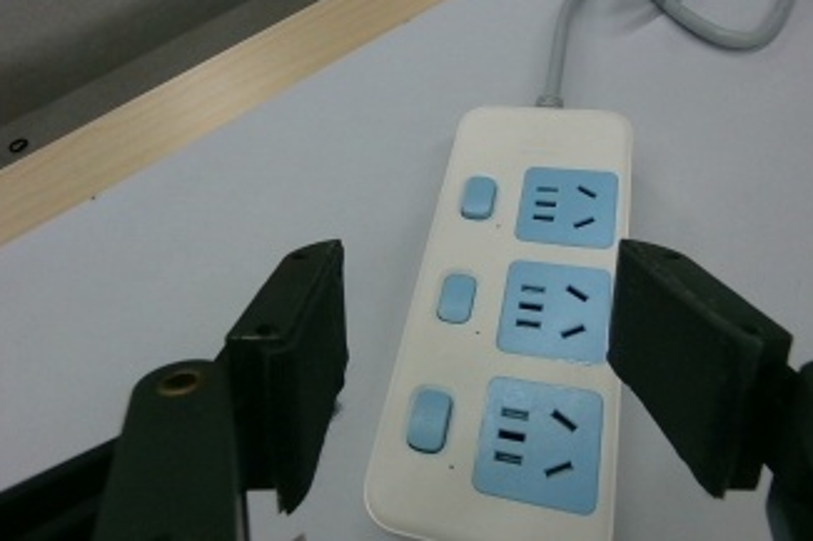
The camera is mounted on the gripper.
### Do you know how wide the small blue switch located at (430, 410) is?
0.5in.

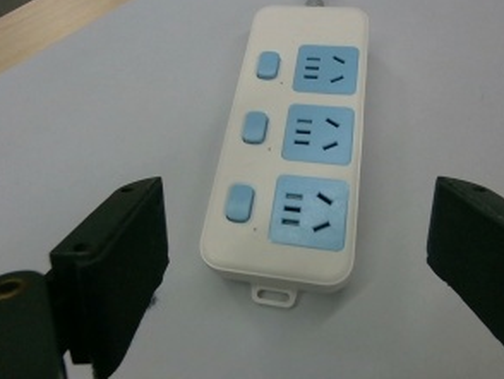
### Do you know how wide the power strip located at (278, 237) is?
2.7in.

